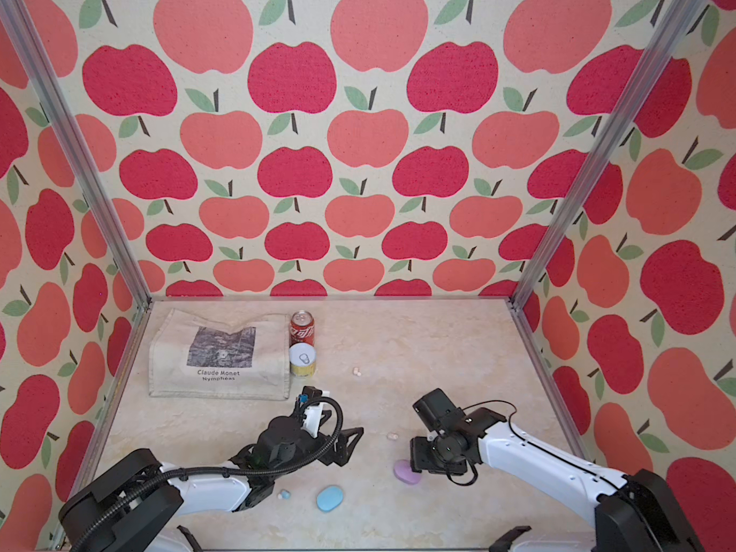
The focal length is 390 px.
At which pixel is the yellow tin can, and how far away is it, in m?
(302, 356), 1.024 m
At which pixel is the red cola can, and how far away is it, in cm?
(303, 323), 104.3 cm
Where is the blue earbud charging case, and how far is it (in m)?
(330, 497), 0.836 m
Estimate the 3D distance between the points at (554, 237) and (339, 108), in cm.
68.1
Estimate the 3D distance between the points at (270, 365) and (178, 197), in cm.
50.4
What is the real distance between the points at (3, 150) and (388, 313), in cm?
98.0
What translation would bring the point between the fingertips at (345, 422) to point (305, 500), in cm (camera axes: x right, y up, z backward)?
-8.4, -17.4, -1.8
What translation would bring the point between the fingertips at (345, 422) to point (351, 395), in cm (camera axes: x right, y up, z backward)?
3.3, 2.6, -19.3
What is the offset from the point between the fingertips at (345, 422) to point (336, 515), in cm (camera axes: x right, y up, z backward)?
-1.8, -19.7, 0.3
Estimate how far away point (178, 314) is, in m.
1.143
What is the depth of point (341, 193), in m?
1.030
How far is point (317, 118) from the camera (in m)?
0.891
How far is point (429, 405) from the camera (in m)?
0.713
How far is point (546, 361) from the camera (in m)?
1.126
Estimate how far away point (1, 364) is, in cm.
69.8
